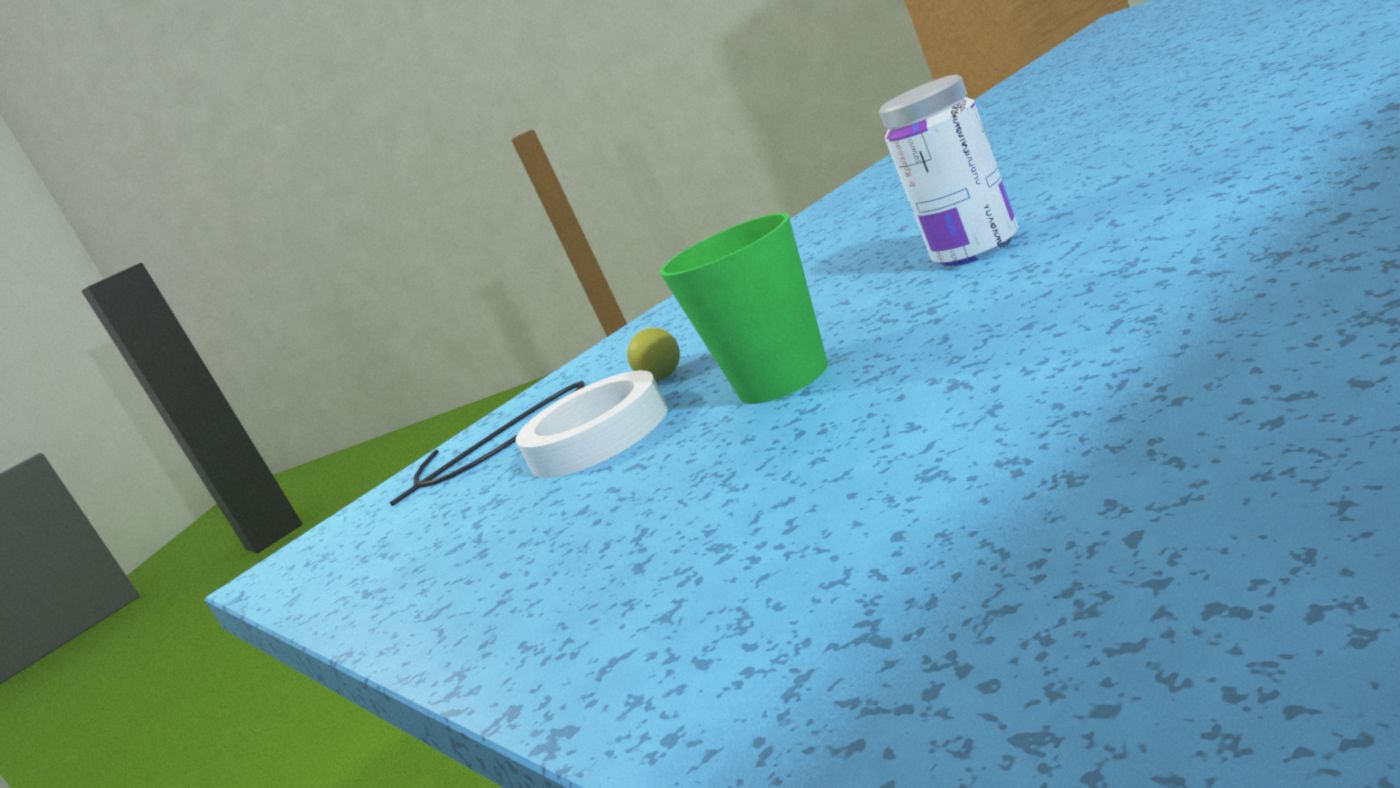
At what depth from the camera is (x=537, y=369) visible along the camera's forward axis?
3914 mm

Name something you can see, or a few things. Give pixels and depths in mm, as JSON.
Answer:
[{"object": "ball", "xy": [654, 352], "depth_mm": 799}]

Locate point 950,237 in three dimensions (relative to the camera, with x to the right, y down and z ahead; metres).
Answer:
(0.172, -0.107, 0.751)

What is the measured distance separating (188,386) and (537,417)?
286.7 cm

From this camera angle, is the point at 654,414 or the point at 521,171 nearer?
the point at 654,414

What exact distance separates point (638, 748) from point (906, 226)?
2.066 ft

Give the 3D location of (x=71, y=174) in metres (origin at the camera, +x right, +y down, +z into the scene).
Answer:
(-2.304, -0.805, 4.011)

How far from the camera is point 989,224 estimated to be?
0.744 metres

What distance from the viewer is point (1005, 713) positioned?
13.06 inches

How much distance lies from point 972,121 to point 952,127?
0.057 ft

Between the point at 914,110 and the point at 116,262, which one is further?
the point at 116,262

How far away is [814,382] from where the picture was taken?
0.673m

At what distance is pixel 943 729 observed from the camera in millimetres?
337

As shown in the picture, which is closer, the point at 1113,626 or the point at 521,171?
the point at 1113,626

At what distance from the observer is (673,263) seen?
0.696 m

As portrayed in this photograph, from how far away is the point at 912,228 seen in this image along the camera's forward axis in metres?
0.915

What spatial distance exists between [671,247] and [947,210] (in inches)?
114.52

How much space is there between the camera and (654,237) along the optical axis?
361.7 cm
